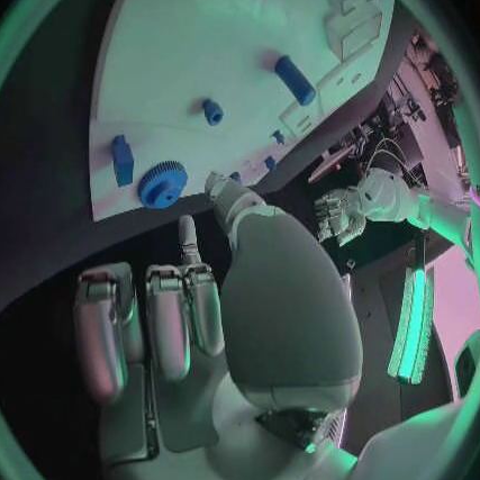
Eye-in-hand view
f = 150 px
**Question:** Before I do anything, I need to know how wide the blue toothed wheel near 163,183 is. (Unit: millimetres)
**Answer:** 56 mm

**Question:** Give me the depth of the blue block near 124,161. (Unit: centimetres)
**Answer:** 8.3 cm

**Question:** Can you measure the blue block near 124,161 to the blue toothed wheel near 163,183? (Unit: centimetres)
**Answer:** 6.6 cm

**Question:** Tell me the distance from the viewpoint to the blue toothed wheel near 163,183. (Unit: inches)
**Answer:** 5.8 in

